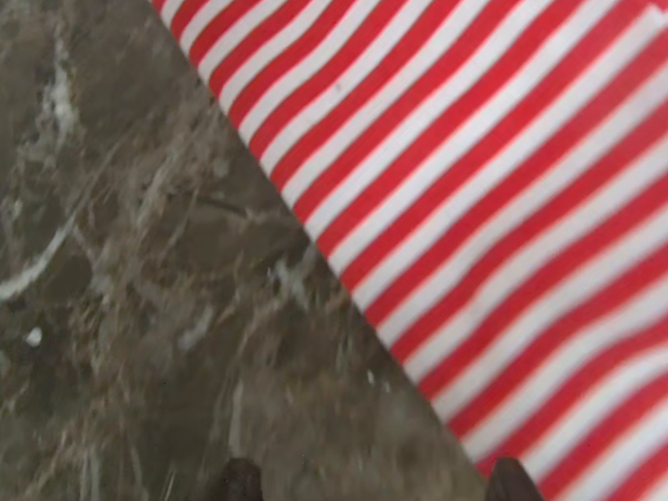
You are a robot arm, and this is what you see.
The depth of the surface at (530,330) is 11 cm.
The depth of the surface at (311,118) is 12 cm.
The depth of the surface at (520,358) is 11 cm.
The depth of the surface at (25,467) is 19 cm.
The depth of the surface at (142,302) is 16 cm.
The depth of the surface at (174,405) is 16 cm.
